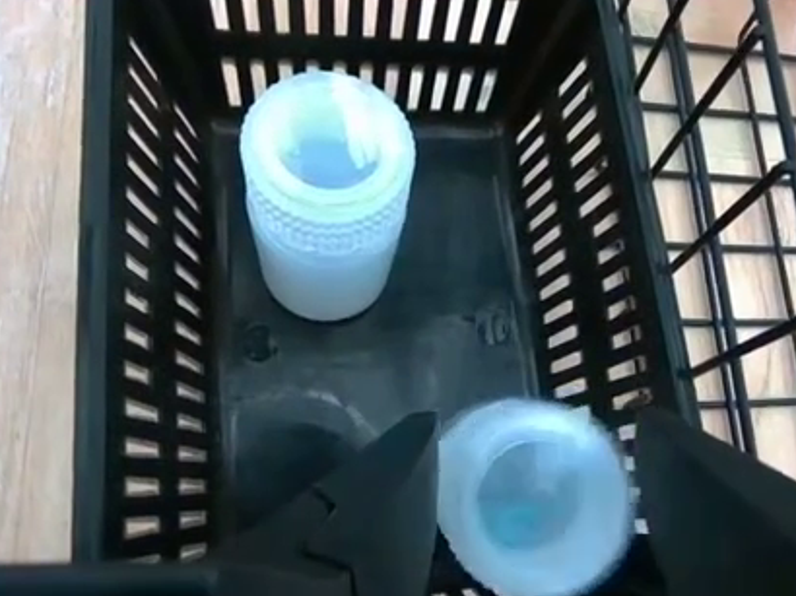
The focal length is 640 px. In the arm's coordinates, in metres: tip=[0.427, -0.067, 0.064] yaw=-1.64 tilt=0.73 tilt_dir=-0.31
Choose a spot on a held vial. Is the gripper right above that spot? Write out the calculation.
Held vial: pixel (529, 515)
Where the gripper would land: (535, 439)
Error right in the picture ≈ -0.002 m
Error up in the picture ≈ -0.012 m
Picture right, in the arm's axes = (cos(yaw), sin(yaw)) = (cos(-1.64), sin(-1.64)) = (-0.069, -0.998)
Picture up, in the arm's axes = (-sin(yaw), cos(yaw)) = (0.998, -0.069)
Move = error right × picture right + error up × picture up = -0.002 × (-0.069, -0.998) + (-0.012) × (0.998, -0.069) = (-0.012, 0.003) m
Target = tip + move = (0.427, -0.067) + (-0.012, 0.003) = (0.415, -0.064) m
Distance to move = √((-0.012)² + 0.003²) = 0.012 m
Lined up (within 0.02 m)? 0.012 < 0.02, so yes
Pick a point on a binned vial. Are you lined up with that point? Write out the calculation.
Binned vial: pixel (327, 195)
Where the gripper would land: (535, 439)
Error right in the picture ≈ -0.039 m
Error up in the picture ≈ 0.042 m
Picture right, in the arm's axes = (cos(yaw), sin(yaw)) = (cos(-1.64), sin(-1.64)) = (-0.069, -0.998)
Picture up, in the arm's axes = (-sin(yaw), cos(yaw)) = (0.998, -0.069)
Move = error right × picture right + error up × picture up = -0.039 × (-0.069, -0.998) + 0.042 × (0.998, -0.069) = (0.045, 0.036) m
Target = tip + move = (0.427, -0.067) + (0.045, 0.036) = (0.472, -0.031) m
Distance to move = √(0.045² + 0.036²) = 0.058 m
Lined up (within 0.02 m)? 0.058 ≥ 0.02, so no
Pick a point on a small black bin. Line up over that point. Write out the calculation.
Small black bin: pixel (162, 266)
Where the gripper would land: (535, 439)
Error right in the picture ≈ -0.073 m
Error up in the picture ≈ 0.038 m
Picture right, in the arm's axes = (cos(yaw), sin(yaw)) = (cos(-1.64), sin(-1.64)) = (-0.069, -0.998)
Picture up, in the arm's axes = (-sin(yaw), cos(yaw)) = (0.998, -0.069)
Move = error right × picture right + error up × picture up = -0.073 × (-0.069, -0.998) + 0.038 × (0.998, -0.069) = (0.043, 0.070) m
Target = tip + move = (0.427, -0.067) + (0.043, 0.070) = (0.470, 0.003) m
Distance to move = √(0.043² + 0.070²) = 0.082 m
Lined up before the move (within 0.02 m)? 0.082 ≥ 0.02, so no
